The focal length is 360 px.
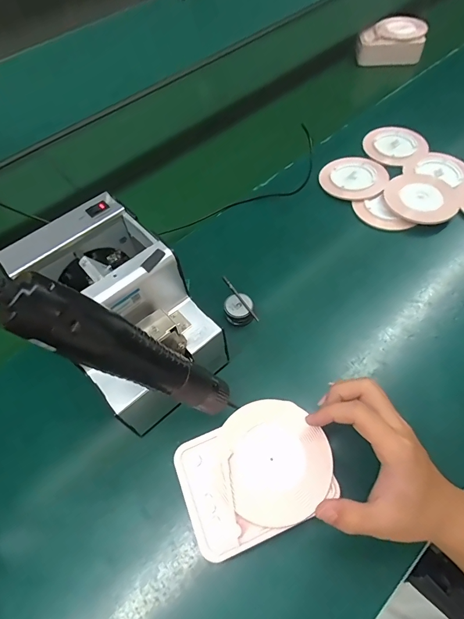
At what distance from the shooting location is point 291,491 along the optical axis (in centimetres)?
30.8

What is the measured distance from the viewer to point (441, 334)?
416 millimetres

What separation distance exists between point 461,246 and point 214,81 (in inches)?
40.07

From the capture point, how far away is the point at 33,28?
189.4cm

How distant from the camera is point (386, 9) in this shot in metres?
1.009

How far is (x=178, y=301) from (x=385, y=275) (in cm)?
26.9

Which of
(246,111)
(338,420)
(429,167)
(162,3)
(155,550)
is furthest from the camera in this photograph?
(162,3)

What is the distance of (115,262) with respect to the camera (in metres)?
0.390

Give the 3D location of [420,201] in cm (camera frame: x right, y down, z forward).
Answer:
(26.7, -15.4, 50.8)

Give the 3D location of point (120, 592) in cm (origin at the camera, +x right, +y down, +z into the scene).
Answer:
(-9.7, 24.6, 31.2)

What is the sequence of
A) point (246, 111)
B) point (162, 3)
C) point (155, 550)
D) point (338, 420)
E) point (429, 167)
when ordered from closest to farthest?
point (338, 420) < point (155, 550) < point (429, 167) < point (246, 111) < point (162, 3)

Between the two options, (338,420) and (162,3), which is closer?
(338,420)

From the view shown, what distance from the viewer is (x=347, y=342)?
444mm

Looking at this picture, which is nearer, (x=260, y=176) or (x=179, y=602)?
(x=179, y=602)

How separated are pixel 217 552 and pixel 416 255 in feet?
1.340

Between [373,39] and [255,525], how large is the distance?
0.879m

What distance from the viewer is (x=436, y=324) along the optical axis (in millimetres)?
425

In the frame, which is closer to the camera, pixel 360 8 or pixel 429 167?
pixel 429 167

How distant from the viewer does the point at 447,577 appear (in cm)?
30.1

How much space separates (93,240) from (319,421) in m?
0.272

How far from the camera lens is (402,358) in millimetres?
411

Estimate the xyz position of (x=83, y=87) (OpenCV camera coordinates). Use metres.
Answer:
(-0.422, -0.631, 1.019)

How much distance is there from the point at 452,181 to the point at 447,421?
1.139 feet
